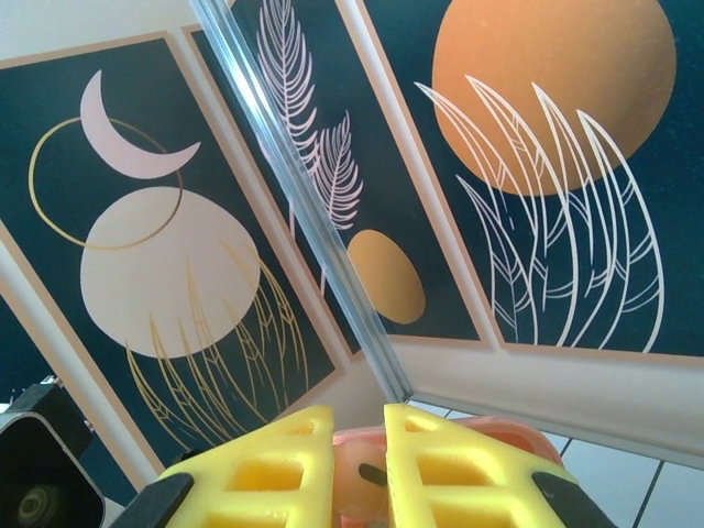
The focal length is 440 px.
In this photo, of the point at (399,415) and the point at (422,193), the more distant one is the point at (422,193).
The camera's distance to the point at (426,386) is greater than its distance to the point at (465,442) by 28.9 in.
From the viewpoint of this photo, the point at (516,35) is 15.8 in away.
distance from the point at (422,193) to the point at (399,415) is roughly 20.5 in
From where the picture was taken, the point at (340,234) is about 30.2 in away.
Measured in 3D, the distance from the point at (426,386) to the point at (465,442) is 30.2 in.
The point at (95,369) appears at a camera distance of 22.7 in.
